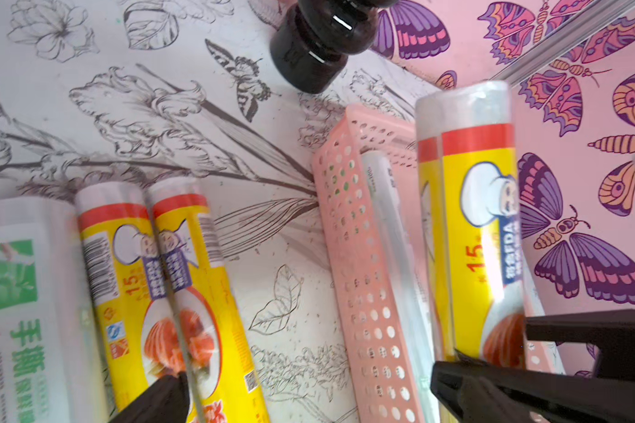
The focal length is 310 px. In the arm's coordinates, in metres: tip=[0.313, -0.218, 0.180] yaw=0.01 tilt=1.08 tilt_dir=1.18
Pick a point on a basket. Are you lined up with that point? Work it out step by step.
Basket: at (357, 245)
Where the gripper would land, going straight down: (199, 394)
Gap right in the picture ≈ 0.118 m
Gap up in the picture ≈ 0.117 m
Picture right, in the arm's axes = (cos(yaw), sin(yaw)) = (cos(0.01), sin(0.01)) = (1.000, 0.010)
Picture up, in the arm's axes = (-sin(yaw), cos(yaw)) = (-0.010, 1.000)
Move = gap right * picture right + gap up * picture up = 0.118 * (1.000, 0.010) + 0.117 * (-0.010, 1.000) = (0.117, 0.118) m
Target = tip + move = (0.313, -0.218) + (0.117, 0.118) = (0.430, -0.100) m
Length of the move = sqrt(0.117^2 + 0.118^2) = 0.166 m
Lined up (within 0.02 m)? 0.166 >= 0.02, so no
